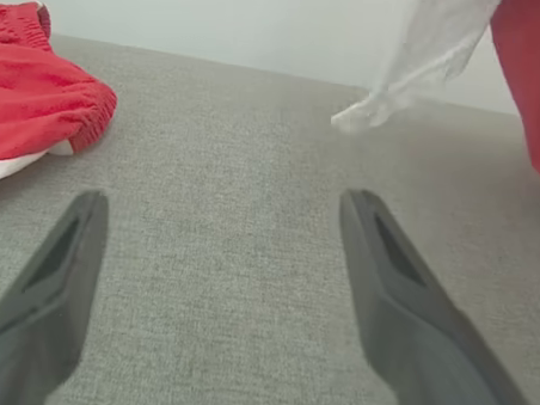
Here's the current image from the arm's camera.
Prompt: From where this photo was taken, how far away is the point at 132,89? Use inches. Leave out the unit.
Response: 15.3

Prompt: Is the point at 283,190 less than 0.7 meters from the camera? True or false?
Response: True.

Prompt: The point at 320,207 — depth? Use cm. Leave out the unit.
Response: 31.0

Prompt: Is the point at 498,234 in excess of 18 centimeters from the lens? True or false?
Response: True.

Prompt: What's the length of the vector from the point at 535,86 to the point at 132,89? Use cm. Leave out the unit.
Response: 24.5

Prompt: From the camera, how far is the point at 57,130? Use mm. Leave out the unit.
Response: 268

